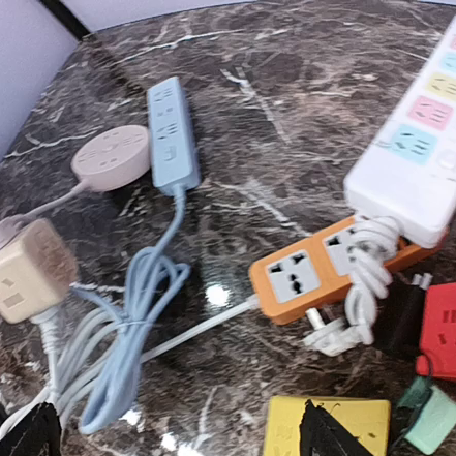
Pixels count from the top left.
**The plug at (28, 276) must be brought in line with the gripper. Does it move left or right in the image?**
Right.

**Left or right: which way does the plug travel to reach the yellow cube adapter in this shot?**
Right.

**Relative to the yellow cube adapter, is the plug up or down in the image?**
Up.

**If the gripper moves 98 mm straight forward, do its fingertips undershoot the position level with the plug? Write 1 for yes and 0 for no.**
1

